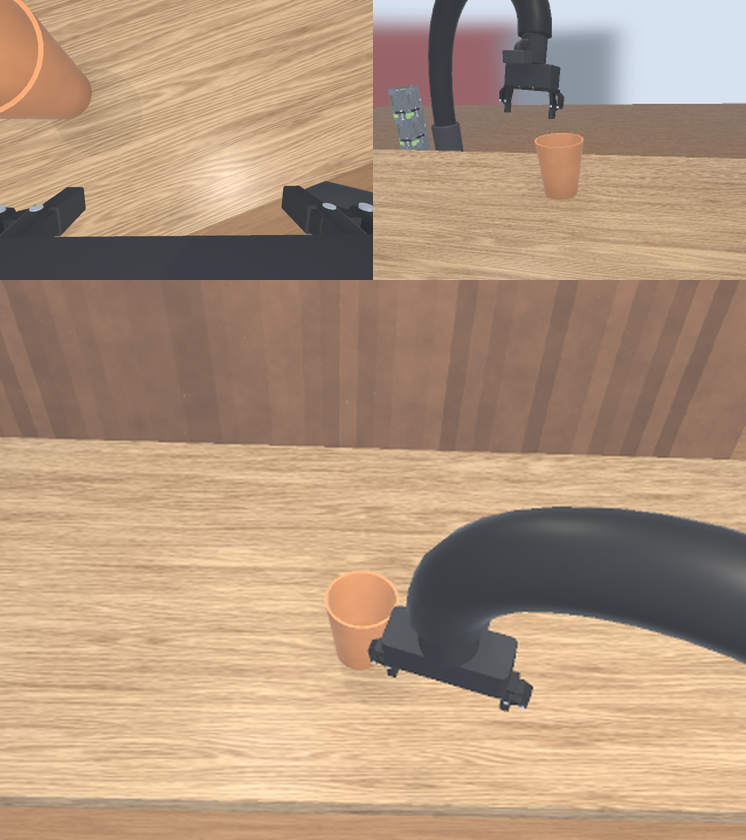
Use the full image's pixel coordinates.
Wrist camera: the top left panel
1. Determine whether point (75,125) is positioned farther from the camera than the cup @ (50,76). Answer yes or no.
Yes.
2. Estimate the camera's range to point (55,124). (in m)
0.208 m.
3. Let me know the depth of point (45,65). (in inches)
4.7 in.
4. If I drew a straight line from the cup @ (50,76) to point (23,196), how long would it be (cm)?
15.1 cm.
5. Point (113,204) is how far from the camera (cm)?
21.0 cm.
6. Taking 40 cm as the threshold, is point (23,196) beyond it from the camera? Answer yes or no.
No.
